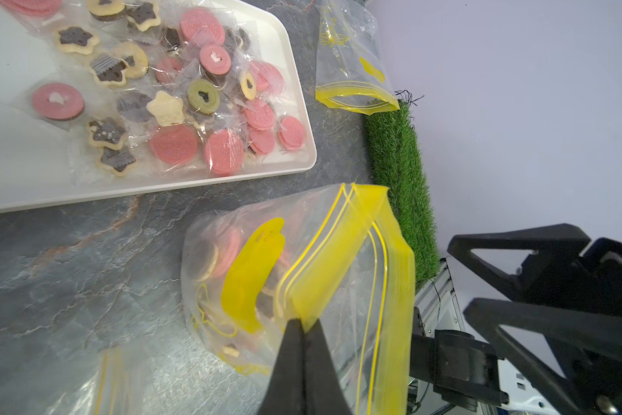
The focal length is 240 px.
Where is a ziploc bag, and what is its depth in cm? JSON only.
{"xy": [353, 87], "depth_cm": 41.6}
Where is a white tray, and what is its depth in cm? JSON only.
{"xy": [8, 171], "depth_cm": 17.5}
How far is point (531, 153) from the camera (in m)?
0.510
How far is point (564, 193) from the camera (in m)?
0.486
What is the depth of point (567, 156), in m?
0.476
